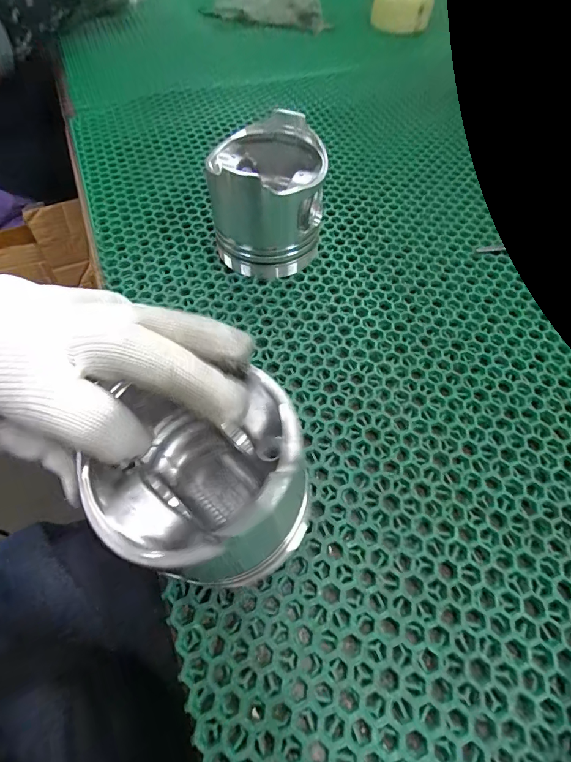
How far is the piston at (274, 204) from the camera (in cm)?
30.9
